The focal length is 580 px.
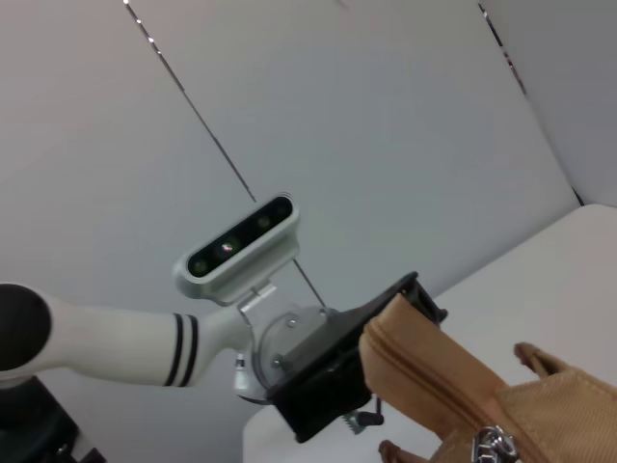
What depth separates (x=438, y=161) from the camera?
0.852 m

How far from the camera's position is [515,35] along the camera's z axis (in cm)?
79.8

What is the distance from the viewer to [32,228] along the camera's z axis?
0.781 m

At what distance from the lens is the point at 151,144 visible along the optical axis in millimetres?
785

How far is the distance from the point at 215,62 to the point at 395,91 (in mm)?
252

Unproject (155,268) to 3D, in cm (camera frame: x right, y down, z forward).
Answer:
(-22.3, 5.0, 81.8)

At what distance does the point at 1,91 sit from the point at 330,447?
1.957ft

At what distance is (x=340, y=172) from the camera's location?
83.4 centimetres

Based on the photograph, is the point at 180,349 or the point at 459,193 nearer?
the point at 180,349

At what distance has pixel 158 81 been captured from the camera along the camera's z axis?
773mm

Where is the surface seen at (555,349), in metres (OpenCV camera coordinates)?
(0.243, 0.118, 0.595)

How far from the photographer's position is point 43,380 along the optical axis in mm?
832

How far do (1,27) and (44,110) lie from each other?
0.361ft

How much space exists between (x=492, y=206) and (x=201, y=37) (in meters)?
0.478

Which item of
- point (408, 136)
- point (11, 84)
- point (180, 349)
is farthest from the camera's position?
point (408, 136)

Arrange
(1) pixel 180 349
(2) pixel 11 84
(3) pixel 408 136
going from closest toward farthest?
(1) pixel 180 349, (2) pixel 11 84, (3) pixel 408 136

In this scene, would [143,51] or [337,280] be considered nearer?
[143,51]

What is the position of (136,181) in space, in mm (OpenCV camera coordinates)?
(-241, -69, 791)

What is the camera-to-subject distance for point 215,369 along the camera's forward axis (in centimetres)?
85.7

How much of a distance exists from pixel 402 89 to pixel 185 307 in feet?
1.433

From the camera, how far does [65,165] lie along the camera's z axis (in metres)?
0.774

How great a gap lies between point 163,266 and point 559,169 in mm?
592

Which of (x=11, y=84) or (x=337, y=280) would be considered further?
(x=337, y=280)
